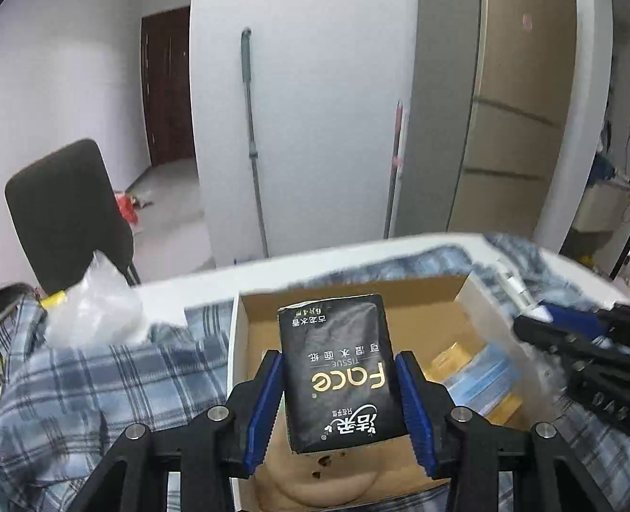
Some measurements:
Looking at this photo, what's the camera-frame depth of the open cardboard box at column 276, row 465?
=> 0.150 metres
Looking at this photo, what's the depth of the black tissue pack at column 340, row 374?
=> 0.107 metres
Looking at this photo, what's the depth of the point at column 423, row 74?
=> 1.002 metres
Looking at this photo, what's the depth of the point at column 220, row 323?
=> 0.275 metres
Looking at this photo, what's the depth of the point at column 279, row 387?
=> 0.102 metres
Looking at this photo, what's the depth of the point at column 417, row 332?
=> 0.266 metres
